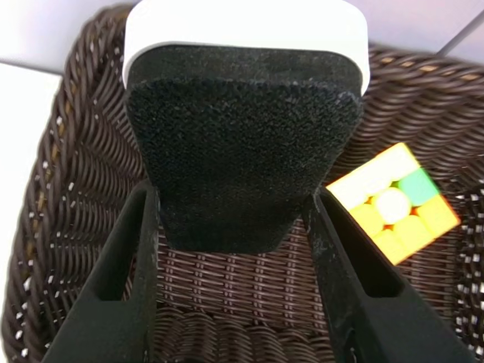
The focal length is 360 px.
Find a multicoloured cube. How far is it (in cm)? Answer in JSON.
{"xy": [388, 193], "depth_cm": 20.2}
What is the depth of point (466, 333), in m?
0.240
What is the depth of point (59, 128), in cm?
17.5
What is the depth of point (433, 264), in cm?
25.5
